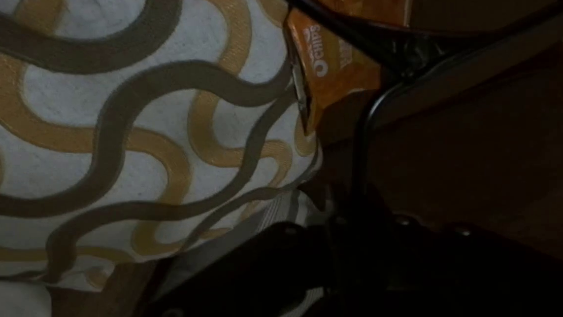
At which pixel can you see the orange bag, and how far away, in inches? (x=345, y=60), 13.9 inches
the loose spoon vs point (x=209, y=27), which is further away I don't see the loose spoon anywhere in the frame.
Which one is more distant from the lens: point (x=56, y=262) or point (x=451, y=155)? Point (x=451, y=155).
